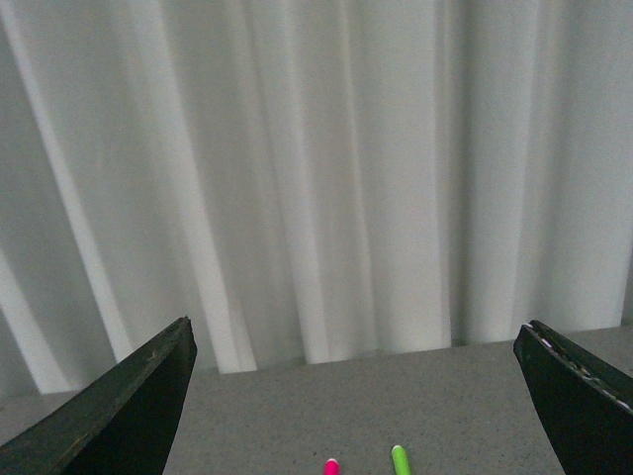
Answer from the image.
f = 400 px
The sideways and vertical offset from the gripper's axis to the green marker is 3.3 inches right and 14.0 inches down.
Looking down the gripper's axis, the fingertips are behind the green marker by 7.4 inches.
